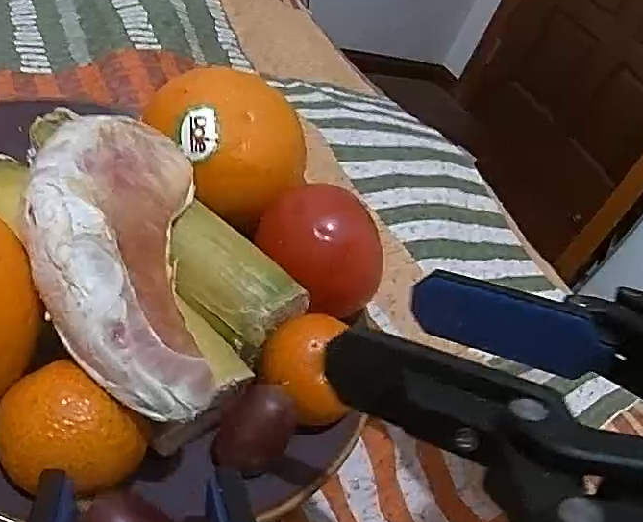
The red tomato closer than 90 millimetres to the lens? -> No
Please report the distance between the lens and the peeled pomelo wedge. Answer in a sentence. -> The image puts the peeled pomelo wedge at a depth of 123 millimetres.
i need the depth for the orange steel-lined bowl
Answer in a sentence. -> I can't answer that: there isn't an orange steel-lined bowl in the photo.
